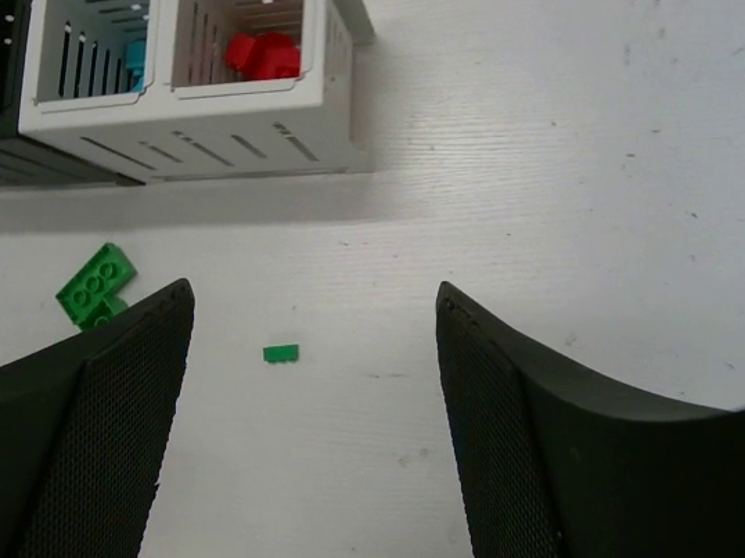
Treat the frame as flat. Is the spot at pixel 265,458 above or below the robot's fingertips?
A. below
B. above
A
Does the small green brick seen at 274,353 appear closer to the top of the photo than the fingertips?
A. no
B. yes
A
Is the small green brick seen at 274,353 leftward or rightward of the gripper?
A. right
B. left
B
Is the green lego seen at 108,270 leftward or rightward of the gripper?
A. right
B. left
B
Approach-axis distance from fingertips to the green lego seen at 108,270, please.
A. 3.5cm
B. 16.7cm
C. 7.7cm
B
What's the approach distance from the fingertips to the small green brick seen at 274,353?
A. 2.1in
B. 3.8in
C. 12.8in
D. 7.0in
B
